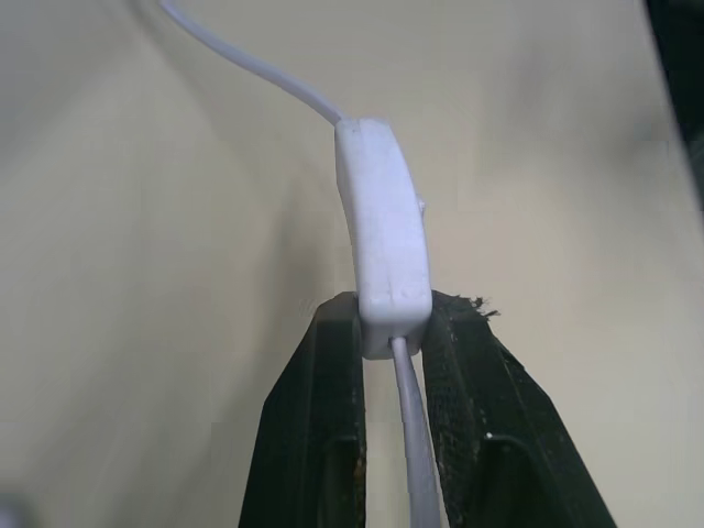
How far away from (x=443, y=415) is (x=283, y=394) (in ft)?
0.09

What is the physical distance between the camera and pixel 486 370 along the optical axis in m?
0.07

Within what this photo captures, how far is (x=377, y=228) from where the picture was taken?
8.9cm

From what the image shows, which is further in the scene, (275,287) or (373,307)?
(275,287)

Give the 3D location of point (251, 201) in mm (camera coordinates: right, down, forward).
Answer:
(-42, -27, 181)

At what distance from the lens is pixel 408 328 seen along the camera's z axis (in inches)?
3.35

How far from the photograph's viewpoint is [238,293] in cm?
15.7

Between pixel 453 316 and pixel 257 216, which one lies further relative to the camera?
pixel 257 216

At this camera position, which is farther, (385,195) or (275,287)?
(275,287)

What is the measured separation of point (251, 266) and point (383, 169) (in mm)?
85

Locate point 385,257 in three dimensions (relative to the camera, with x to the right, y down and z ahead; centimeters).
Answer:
(0.7, -0.2, 8.6)

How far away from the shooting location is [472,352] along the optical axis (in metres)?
0.07

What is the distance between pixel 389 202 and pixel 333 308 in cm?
2.6

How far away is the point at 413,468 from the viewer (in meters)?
0.07

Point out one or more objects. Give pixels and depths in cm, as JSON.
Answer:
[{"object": "switch", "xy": [381, 237], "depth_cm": 8.8}]

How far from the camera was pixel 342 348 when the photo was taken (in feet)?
0.24

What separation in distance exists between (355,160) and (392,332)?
3.9 cm

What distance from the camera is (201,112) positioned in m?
0.20
